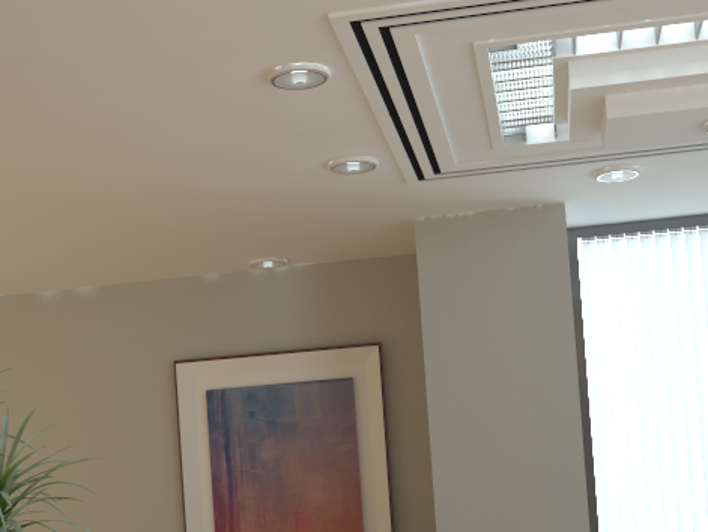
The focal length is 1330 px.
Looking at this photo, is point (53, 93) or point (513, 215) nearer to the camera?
point (53, 93)

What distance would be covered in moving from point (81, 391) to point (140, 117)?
3.48 m

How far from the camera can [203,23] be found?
14.2 feet

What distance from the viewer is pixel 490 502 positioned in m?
6.85

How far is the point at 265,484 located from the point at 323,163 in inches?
105

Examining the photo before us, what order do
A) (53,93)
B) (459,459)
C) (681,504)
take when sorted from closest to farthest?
1. (53,93)
2. (459,459)
3. (681,504)

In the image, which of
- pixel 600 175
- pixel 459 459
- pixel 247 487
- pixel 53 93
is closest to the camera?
pixel 53 93

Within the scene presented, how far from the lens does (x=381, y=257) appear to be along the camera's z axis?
8.13 metres

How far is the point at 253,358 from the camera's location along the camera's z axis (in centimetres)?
808

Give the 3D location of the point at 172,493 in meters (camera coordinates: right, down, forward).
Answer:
(-1.12, 1.40, 8.07)

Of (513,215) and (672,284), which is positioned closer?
(513,215)

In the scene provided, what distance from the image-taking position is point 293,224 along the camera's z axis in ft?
23.4

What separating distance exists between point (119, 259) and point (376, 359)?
1.62 metres

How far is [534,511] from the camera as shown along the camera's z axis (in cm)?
680

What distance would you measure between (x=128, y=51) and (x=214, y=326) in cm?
386

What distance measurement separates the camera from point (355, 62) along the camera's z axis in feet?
15.5

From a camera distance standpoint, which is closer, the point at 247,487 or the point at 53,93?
the point at 53,93

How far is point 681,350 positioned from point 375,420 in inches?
71.7

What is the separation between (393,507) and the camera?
7.85 meters

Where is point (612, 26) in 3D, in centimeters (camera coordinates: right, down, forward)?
(86, -78, 460)

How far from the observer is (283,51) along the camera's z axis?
4616mm

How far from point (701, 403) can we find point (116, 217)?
3.41 m

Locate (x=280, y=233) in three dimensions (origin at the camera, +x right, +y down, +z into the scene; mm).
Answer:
(-401, -169, 7307)
